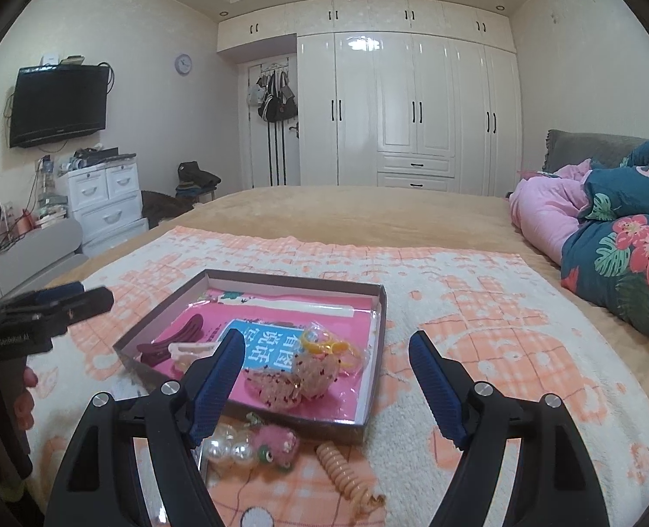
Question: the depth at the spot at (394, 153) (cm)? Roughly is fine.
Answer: approximately 241 cm

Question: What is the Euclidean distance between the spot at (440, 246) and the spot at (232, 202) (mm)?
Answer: approximately 1007 mm

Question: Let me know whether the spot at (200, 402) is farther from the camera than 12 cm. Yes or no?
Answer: no

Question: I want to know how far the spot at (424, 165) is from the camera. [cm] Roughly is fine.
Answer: approximately 239 cm

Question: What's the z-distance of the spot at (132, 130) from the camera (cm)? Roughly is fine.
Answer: approximately 152 cm

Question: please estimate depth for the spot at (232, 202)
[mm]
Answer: approximately 1248 mm

